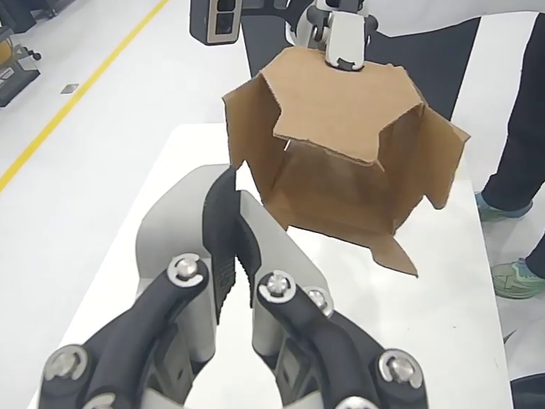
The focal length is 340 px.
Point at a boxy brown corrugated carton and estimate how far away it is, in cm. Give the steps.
Position in the image: (318, 115)
Endpoints: (224, 99), (449, 189)
Apparent size = √((449 - 224)² + (189 - 99)²) = 242 px
Physical size ≈ 10.7 cm
Depth = focal length × physical size / apparent size = 340 × 10.7 / 242 = 15.0 cm
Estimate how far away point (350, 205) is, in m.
0.207
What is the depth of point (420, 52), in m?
1.080
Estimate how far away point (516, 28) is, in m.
1.937
